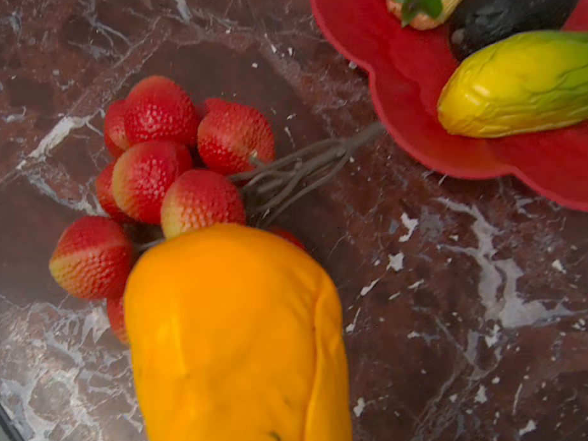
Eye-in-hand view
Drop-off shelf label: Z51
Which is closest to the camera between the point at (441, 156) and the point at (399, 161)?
point at (441, 156)

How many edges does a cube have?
12 edges

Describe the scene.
A bunch of red, bumpy artificial-looking fruits on brown stems lies on a dark reddish-brown marbled surface, partly covered by a large yellow-orange object in the foreground. At the upper right, a red dish with a wavy rim holds a yellow-green fruit-like item and a dark one, with another item partly visible at the top edge.

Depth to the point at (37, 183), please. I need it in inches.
10.2

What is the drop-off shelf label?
Z51

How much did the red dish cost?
Can't tell from the photo.

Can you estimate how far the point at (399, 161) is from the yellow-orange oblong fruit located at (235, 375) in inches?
9.3

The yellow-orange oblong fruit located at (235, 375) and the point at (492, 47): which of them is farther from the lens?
point at (492, 47)

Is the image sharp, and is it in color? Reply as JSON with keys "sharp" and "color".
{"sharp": false, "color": true}

